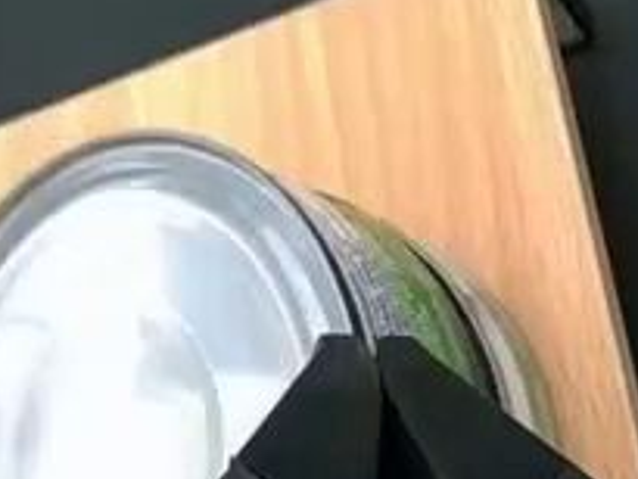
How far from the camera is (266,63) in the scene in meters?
0.213

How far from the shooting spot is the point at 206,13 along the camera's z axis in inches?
11.08

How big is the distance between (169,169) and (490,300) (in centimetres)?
6.5

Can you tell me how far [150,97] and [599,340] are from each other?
0.112 m

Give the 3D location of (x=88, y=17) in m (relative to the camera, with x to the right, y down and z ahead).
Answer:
(-0.070, -0.068, 0.303)

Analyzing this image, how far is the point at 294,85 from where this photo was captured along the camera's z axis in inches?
8.20

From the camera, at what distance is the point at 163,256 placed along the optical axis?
0.464ft

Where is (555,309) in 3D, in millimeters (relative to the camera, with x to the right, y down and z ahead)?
(40, 12, 175)

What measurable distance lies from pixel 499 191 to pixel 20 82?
0.601 ft

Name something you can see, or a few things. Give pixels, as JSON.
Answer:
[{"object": "pale-topped tins", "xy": [101, 384]}]

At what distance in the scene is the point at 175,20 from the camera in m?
0.286

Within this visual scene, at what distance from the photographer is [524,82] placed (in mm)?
185

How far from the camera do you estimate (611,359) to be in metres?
0.169

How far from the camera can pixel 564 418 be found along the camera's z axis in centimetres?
17.1
